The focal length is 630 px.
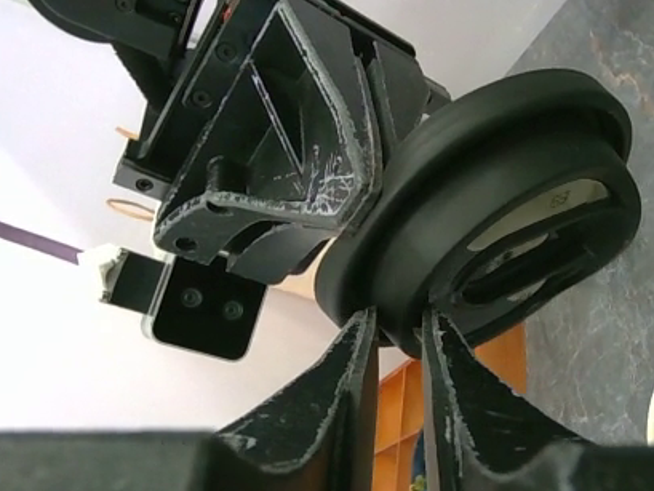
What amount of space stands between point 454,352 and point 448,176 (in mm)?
36

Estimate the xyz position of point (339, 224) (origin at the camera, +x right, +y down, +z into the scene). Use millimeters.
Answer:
(3, -4, 135)

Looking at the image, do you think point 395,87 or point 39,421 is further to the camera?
point 39,421

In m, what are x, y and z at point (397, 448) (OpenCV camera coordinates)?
(0.081, 0.231, 0.710)

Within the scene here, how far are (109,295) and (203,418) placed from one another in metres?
0.50

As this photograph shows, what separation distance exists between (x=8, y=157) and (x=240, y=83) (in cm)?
70.4

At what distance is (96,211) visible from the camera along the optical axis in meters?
0.80

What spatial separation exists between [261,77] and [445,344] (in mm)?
109

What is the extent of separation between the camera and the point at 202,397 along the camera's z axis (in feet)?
2.41

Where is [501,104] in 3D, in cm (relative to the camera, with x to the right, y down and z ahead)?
(3.5, -2.8, 12.2)

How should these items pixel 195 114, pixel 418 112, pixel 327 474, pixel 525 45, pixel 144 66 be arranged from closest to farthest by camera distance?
pixel 327 474
pixel 418 112
pixel 195 114
pixel 144 66
pixel 525 45

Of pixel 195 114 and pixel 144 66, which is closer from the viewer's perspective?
pixel 195 114

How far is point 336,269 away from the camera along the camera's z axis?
13.8 centimetres

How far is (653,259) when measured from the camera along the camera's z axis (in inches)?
16.67

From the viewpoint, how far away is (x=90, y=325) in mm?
730

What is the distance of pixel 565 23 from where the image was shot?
0.66m

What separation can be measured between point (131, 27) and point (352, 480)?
8.33 inches

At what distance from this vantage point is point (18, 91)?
786mm

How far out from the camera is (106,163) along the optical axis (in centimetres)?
80.6

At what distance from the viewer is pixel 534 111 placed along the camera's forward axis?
124 millimetres

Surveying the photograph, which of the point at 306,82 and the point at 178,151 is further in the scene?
the point at 178,151

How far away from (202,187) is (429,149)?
0.11m

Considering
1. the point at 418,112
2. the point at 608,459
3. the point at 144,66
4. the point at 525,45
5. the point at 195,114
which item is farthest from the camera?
the point at 525,45
